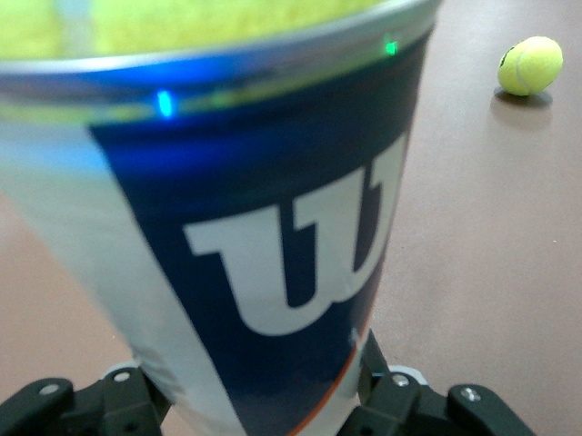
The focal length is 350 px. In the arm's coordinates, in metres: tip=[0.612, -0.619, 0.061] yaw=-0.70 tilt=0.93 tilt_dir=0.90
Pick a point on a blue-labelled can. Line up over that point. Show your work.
Blue-labelled can: pixel (213, 188)
Where the gripper would land: (271, 355)
Gap right in the picture ≈ 0.002 m
Gap up in the picture ≈ -0.031 m, ignoring height (the point only appears above the landing spot because of the viewpoint)
Picture right, in the arm's axes = (cos(yaw), sin(yaw)) = (cos(-0.70), sin(-0.70)) = (0.765, -0.644)
Picture up, in the arm's axes = (-sin(yaw), cos(yaw)) = (0.644, 0.765)
Move = gap right × picture right + gap up × picture up = 0.002 × (0.765, -0.644) + (-0.031) × (0.644, 0.765) = (-0.018, -0.025) m
Goal = tip + move = (0.612, -0.619) + (-0.018, -0.025) = (0.594, -0.644) m
Length of the move = √((-0.018)² + (-0.025)²) = 0.031 m
Lined up before the move (within 0.02 m)? 0.031 ≥ 0.02, so no
